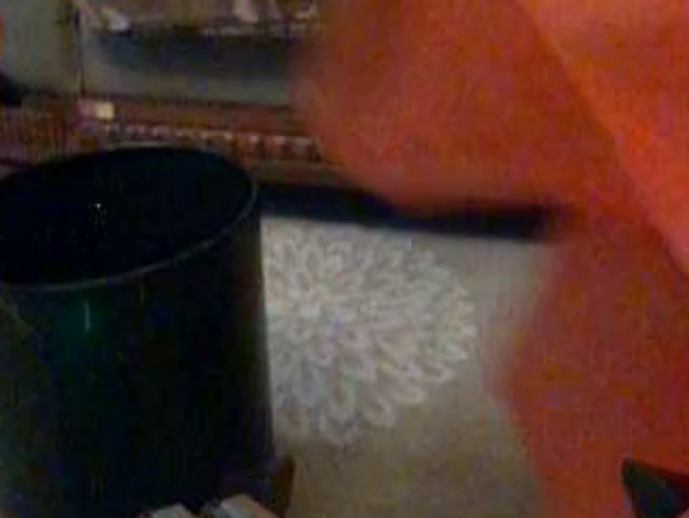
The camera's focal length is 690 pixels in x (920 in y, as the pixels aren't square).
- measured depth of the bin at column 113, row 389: 0.457 metres
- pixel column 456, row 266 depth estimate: 1.007 metres
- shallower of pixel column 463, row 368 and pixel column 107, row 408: pixel column 107, row 408
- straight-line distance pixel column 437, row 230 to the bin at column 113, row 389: 0.686 metres
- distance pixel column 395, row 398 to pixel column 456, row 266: 0.260 metres
